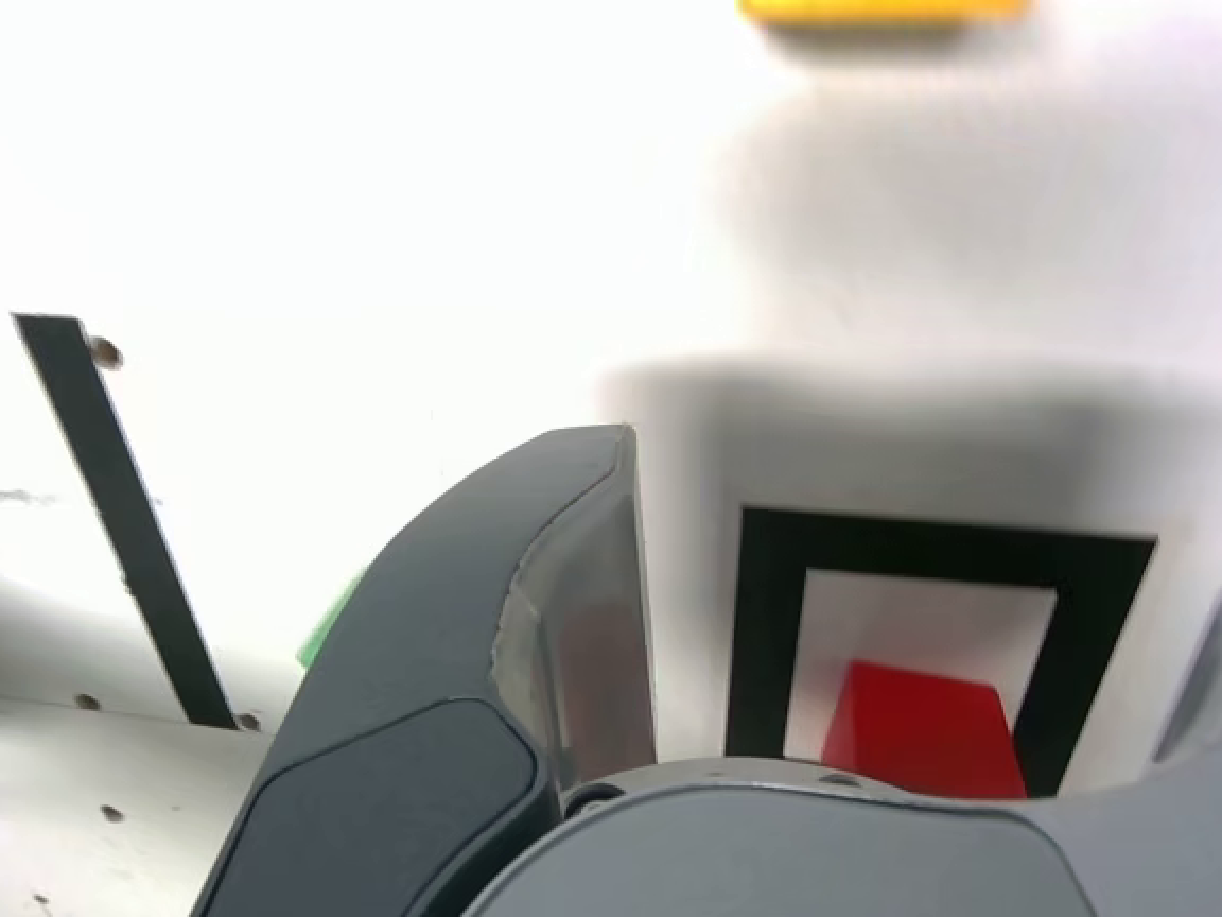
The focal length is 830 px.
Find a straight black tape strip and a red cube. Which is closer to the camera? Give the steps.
Straight black tape strip: at (124, 523), depth ≈ 24.7 cm
Red cube: at (926, 727), depth ≈ 20.9 cm
Depths: 20.9 < 24.7
Answer: red cube
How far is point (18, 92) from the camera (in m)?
0.183
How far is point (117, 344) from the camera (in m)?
0.214
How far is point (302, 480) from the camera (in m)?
0.227
